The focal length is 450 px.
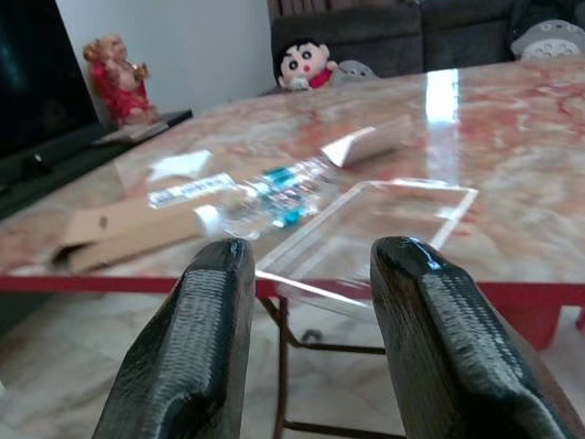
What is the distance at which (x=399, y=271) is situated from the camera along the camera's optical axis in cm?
8.1

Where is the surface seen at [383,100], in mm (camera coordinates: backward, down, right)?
(-840, -222, 170)

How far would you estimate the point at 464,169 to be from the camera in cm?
47.1

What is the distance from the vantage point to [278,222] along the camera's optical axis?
1.326 feet

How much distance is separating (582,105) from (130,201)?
606mm

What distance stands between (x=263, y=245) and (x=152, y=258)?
105mm

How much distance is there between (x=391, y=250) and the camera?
0.289 feet

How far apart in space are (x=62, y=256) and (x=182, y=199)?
13.8 centimetres

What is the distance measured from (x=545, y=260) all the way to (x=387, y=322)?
25.6cm

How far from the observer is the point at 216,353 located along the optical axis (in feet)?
0.191

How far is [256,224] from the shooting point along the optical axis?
39.7 cm

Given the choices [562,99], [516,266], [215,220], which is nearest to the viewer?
[516,266]

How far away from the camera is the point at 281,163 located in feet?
1.930

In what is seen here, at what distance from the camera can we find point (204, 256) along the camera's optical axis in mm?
82

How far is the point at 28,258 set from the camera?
0.459 metres

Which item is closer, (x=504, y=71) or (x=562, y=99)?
(x=562, y=99)

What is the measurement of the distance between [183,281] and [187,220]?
382 millimetres

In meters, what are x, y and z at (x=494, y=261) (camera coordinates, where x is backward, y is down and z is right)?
(-0.310, 0.029, 0.138)

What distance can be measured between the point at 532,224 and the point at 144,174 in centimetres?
53.0

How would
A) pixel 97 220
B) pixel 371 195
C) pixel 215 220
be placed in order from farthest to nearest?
pixel 97 220
pixel 371 195
pixel 215 220

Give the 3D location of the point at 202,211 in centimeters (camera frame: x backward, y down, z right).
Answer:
(-38.6, -0.7, -7.9)

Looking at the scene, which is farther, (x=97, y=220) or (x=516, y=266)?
(x=97, y=220)

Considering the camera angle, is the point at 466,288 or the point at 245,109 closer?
the point at 466,288
